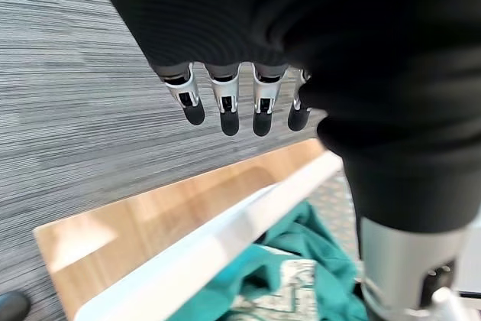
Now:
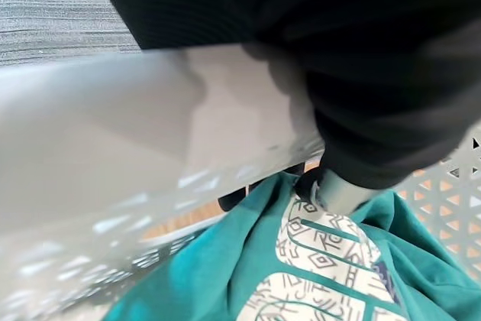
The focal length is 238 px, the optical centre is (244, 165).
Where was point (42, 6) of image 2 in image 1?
out of view
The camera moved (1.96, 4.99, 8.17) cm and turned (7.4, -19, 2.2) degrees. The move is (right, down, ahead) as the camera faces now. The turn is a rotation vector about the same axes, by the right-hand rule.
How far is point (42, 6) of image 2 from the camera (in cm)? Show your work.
In image 1: out of view, so can't triangulate
Depth: about 54.5 cm
